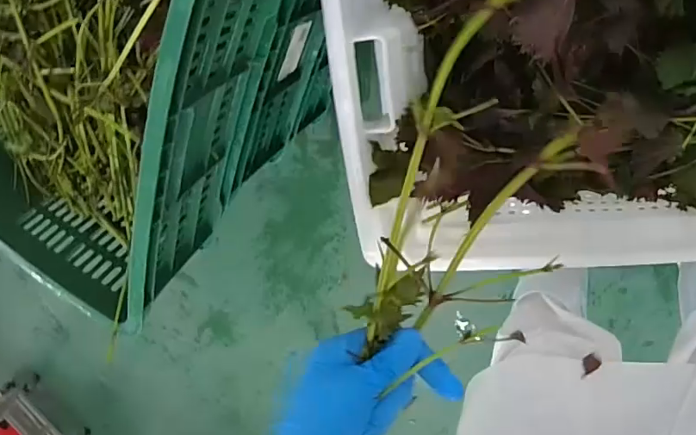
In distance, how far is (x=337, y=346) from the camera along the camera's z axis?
0.332 m

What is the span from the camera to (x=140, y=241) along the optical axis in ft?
1.455

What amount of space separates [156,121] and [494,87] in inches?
13.98

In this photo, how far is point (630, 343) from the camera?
98.9 cm

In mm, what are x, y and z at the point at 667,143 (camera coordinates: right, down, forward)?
(345, -80, 498)

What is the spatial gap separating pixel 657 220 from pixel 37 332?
207.8cm

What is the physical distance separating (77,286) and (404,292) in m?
0.407

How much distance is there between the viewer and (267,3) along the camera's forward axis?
0.488 metres

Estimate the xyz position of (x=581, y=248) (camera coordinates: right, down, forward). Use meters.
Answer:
(0.238, 0.034, 0.507)

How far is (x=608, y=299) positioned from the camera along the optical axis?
0.944 m

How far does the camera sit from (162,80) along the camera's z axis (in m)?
0.367

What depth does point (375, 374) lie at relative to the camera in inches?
12.61

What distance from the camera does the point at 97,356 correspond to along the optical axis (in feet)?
5.384

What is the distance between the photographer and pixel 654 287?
91.4 cm

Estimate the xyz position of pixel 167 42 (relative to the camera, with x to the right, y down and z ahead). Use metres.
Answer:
(-0.135, -0.120, 0.352)
